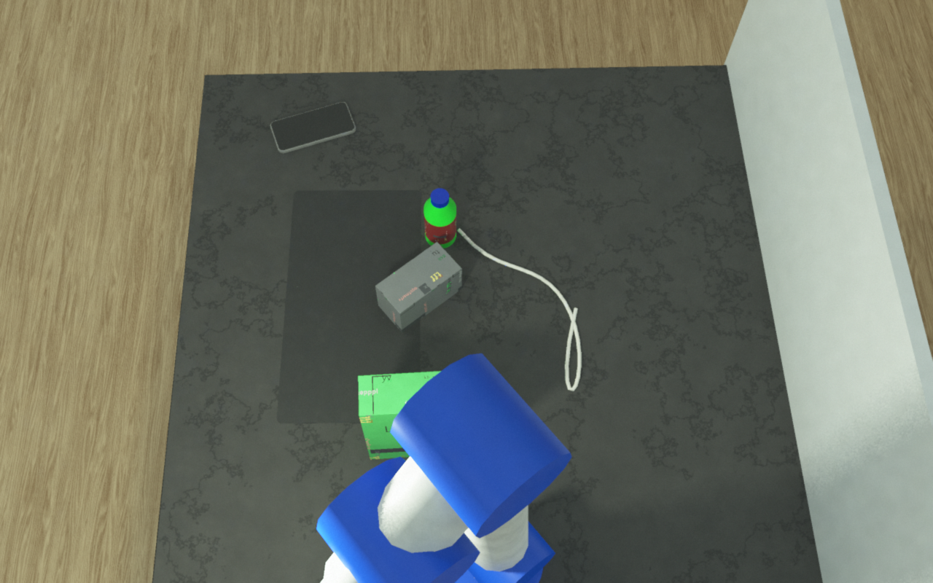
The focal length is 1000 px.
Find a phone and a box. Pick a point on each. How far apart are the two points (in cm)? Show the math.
Phone: at (313, 127), depth ≈ 180.7 cm
Box: at (419, 286), depth ≈ 159.1 cm
Difference across the image ≈ 35.5 cm
Depth difference = 180.7 − 159.1 = 21.6 cm
Total distance = √(difference across the image² + depth difference²) = √(35.5² + 21.6²) = 41.6 cm
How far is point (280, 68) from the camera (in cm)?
272.2
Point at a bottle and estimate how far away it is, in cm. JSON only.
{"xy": [440, 218], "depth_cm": 162.6}
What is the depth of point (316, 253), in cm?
170.2
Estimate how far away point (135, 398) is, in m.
2.297
